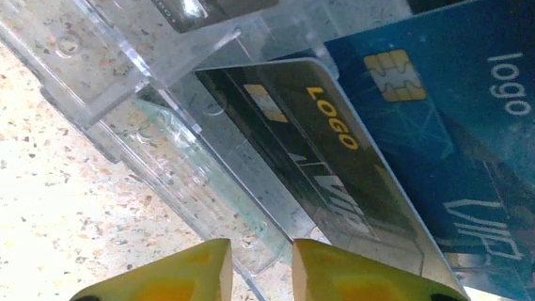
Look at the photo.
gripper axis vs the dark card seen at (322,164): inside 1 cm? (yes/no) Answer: No.
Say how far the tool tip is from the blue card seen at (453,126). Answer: I estimate 2.2 in.
